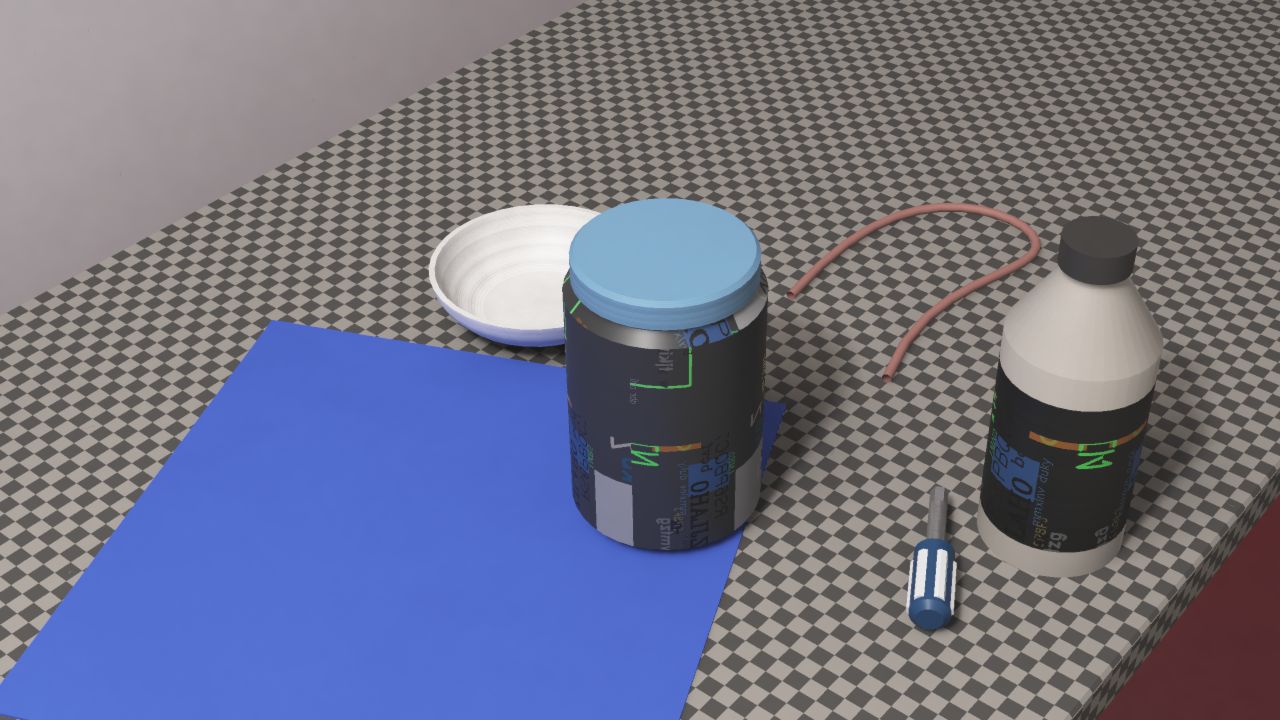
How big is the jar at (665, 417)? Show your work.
Real size: about 15.4 cm
Edge pixels: (665, 198), (665, 549)
Size in the image = 549 - 198 = 351 px
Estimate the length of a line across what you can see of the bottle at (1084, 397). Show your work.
Real size: about 6.3 cm
Edge pixels: (995, 384), (1150, 407)
Size in the image = sqrt((1150 - 995)^2 + (407 - 384)^2) = 157 px
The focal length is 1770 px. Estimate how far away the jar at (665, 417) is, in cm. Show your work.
Distance = focal length * real size / size in the image = 1770 * 15.4 / 351 = 77.7 cm
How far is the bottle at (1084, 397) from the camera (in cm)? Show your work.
Distance = focal length * real size / size in the image = 1770 * 6.3 / 157 = 71.0 cm
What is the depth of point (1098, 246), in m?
0.698
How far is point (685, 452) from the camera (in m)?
0.746
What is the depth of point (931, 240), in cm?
98.3
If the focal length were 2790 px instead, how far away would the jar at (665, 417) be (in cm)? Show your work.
Distance = focal length * real size / size in the image = 2790 * 15.4 / 351 = 122.4 cm
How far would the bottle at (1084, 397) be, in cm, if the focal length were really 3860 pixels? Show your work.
Distance = focal length * real size / size in the image = 3860 * 6.3 / 157 = 154.9 cm
